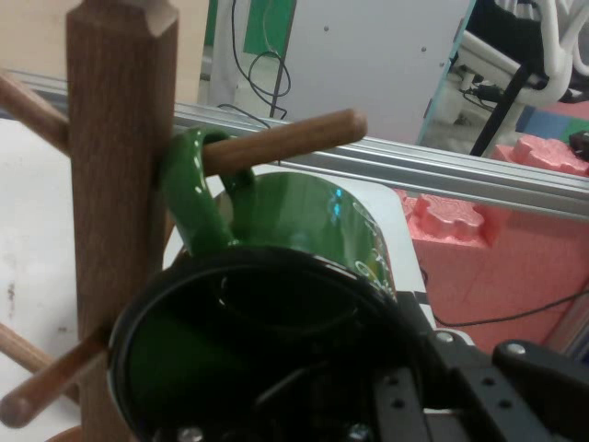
Q1. Give the depth of the spot at column 14, row 173 relative to the camera.
Options: 23.9 in | 16.3 in
A1. 23.9 in

Q2. Could you estimate how far the spot at column 574, row 274 is from the camera?
Options: 149.3 in | 46.6 in | 26.0 in | 83.4 in
A2. 46.6 in

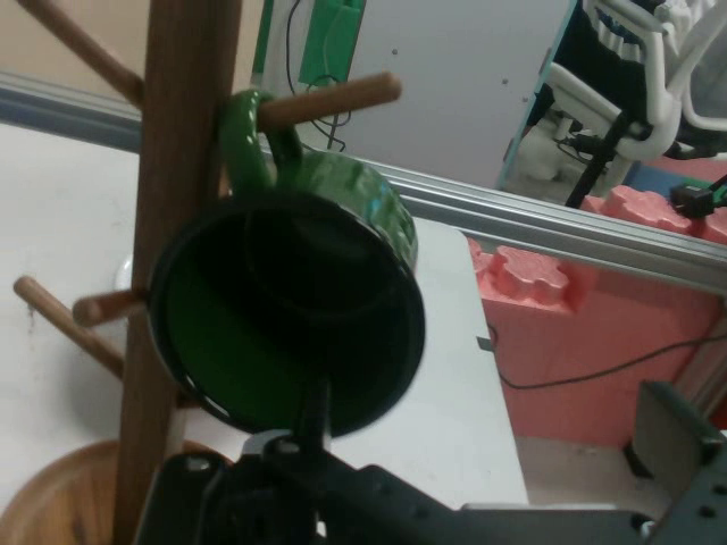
Q3. Give the depth of the spot at column 122, row 148 relative to the camera.
Options: 37.6 in | 25.0 in | 56.5 in
A3. 37.6 in

Q4. Could you estimate how far the spot at column 578, row 144 is from the camera?
Options: 209.1 in | 385.8 in | 113.3 in
A4. 113.3 in

